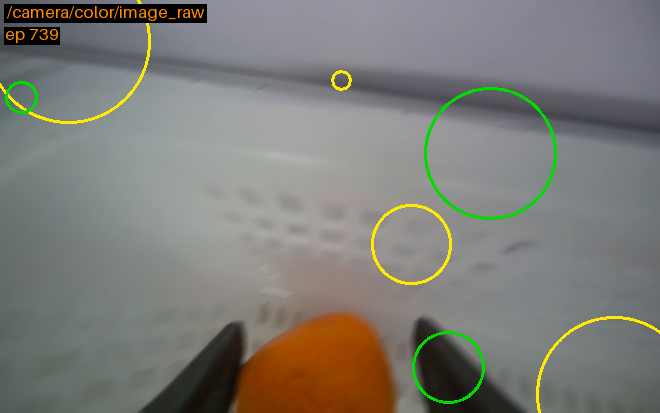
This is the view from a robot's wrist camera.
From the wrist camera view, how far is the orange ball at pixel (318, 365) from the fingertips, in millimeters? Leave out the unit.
23
